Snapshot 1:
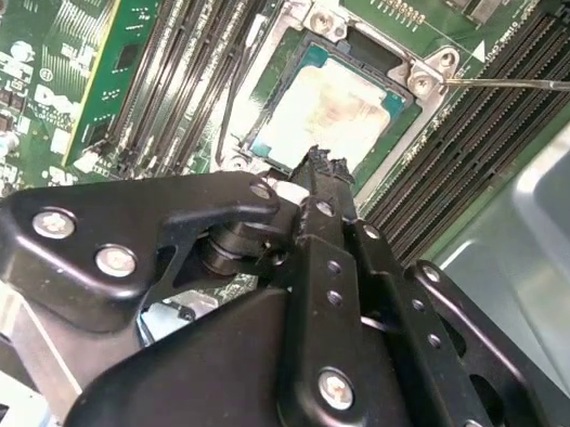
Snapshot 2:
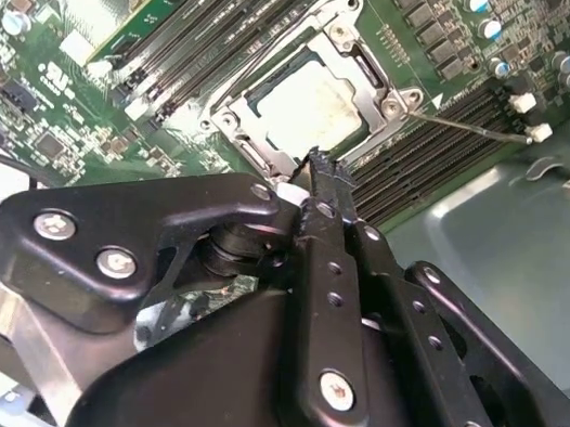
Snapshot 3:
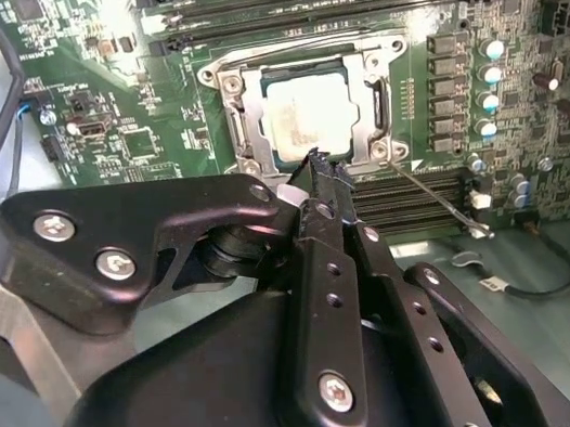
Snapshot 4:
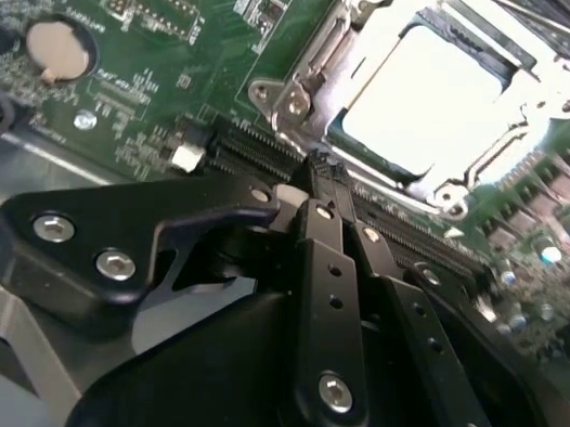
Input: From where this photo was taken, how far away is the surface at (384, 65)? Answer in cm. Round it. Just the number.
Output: 14
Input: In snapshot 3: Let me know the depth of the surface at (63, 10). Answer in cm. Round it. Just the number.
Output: 20
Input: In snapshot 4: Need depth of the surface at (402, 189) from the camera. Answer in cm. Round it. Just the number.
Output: 17
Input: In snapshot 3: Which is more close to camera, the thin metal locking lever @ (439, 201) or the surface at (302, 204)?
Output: surface at (302, 204)
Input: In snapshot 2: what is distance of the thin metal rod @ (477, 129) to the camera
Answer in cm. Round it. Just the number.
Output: 22
